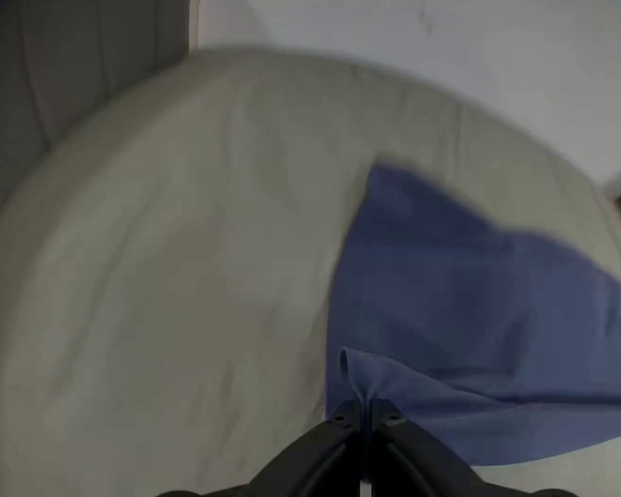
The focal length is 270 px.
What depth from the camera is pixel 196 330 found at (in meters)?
0.161

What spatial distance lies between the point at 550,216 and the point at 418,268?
0.989ft

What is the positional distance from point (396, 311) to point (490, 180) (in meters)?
0.269

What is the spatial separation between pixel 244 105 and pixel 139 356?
32.6 cm

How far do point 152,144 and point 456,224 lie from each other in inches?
13.53

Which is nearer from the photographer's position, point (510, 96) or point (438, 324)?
point (438, 324)

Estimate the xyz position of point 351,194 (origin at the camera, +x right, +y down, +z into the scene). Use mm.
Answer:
(37, -52, 250)

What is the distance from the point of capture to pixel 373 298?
185 mm

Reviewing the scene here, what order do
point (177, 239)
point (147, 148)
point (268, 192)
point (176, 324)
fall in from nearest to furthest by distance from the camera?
point (176, 324)
point (177, 239)
point (268, 192)
point (147, 148)

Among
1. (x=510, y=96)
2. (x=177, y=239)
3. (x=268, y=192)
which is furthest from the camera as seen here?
(x=510, y=96)

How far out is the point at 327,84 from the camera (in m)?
0.420

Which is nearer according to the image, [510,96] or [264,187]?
[264,187]

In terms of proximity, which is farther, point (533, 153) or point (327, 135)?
point (533, 153)

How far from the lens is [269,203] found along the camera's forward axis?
0.231 meters

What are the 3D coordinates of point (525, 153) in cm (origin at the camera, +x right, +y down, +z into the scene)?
(42.8, -22.2, 42.2)

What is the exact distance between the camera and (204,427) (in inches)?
5.03

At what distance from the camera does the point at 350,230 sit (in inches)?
8.78

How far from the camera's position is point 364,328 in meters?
0.174

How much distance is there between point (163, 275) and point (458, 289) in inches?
8.88

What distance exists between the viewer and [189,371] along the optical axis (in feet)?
0.477

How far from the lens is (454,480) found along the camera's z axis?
0.042 meters

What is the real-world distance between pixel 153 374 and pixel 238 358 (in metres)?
0.058

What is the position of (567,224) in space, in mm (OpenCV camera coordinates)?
(409, -60, 301)
